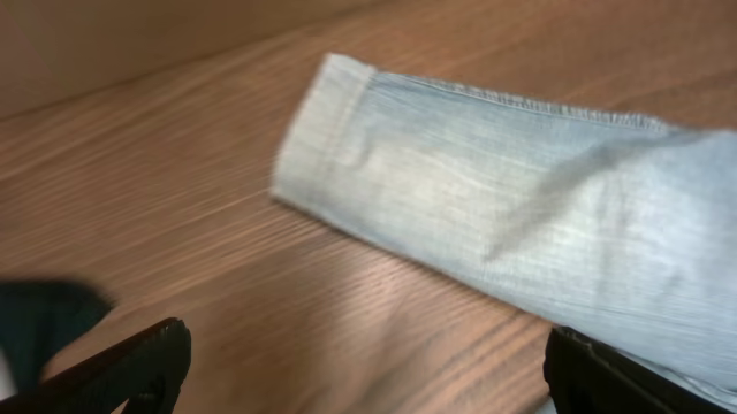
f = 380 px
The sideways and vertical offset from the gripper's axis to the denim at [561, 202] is 0.130 m right and 0.035 m down.
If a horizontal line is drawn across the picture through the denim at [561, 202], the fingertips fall below it.
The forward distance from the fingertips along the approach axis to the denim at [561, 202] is 0.157 m.
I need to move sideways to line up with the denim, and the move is 0.130 m right.
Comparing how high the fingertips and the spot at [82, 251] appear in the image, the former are lower.
